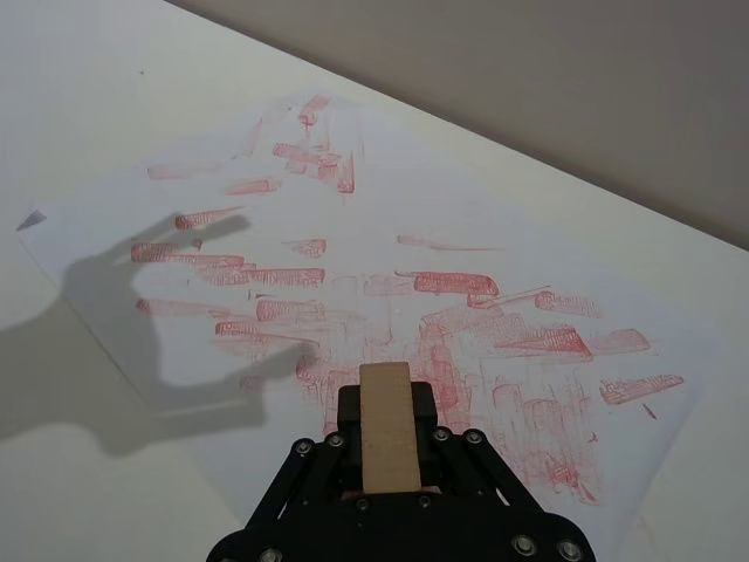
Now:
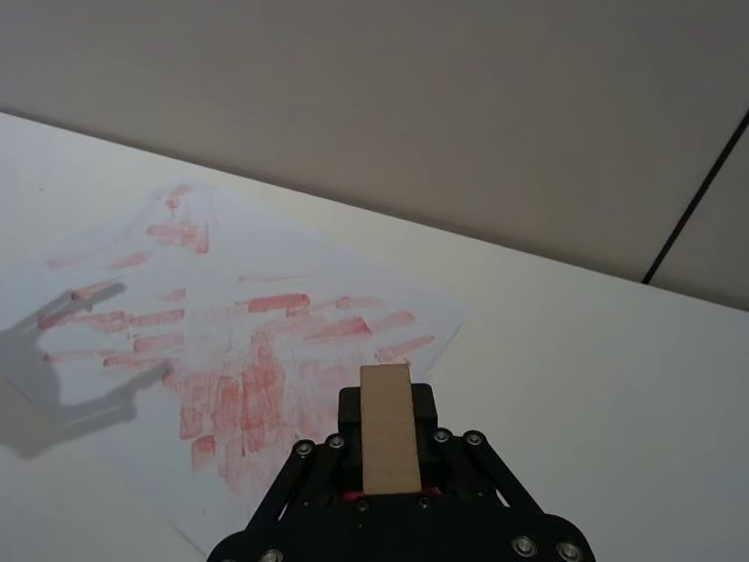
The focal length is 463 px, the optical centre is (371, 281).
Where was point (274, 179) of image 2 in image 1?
[433, 108]
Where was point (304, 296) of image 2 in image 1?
[490, 281]
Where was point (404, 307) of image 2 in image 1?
[630, 322]
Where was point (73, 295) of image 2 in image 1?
[177, 222]
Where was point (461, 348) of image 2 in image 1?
[722, 402]
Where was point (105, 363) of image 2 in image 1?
[219, 329]
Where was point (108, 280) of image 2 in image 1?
[224, 209]
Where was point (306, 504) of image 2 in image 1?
on the gripper
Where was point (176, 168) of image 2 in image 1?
[309, 72]
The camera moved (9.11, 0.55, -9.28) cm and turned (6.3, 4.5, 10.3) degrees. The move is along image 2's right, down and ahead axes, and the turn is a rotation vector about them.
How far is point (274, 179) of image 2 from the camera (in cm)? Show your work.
Match in image 1: (433, 108)
Lens distortion: small
With the camera's turn undone = (433, 108) rotated by (-6.3, -4.5, -10.3) degrees = (369, 160)
Parallax in x = 369 - 274 = 95 px
Pixels from centre = 369 - 371 = -2 px
Depth = (focal length * move right - pixels from centre * move ahead) / parallax = (463 * 9.11 - (-2) * (-9.28)) / 95 = (4217.93 - 18.56) / 95 = 4199.37 / 95 = 44.2 cm
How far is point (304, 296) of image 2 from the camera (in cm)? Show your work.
Match in image 1: (490, 281)
Lens distortion: small
With the camera's turn undone = (490, 281) rotated by (-6.3, -4.5, -10.3) degrees = (455, 314)
Parallax in x = 455 - 304 = 151 px
Pixels from centre = 455 - 371 = 84 px
Depth = (focal length * move right - pixels from centre * move ahead) / parallax = (463 * 9.11 - 84 * (-9.28)) / 151 = (4217.93 - (-779.52)) / 151 = 4997.45 / 151 = 33.1 cm
